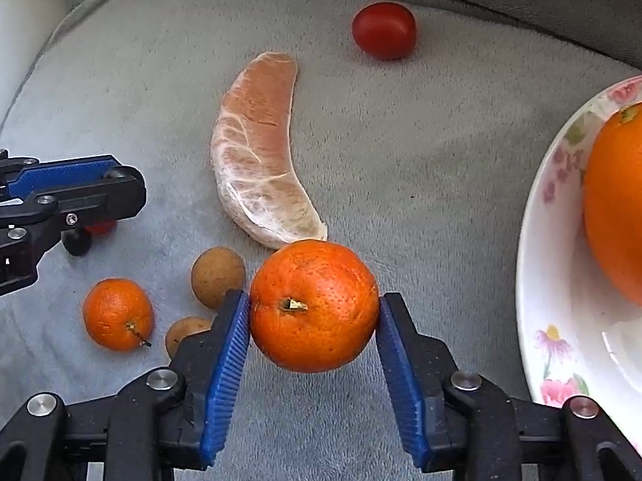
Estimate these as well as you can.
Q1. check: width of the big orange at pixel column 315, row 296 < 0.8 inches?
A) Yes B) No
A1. B)

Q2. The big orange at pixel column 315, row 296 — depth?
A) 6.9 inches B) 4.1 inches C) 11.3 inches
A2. B)

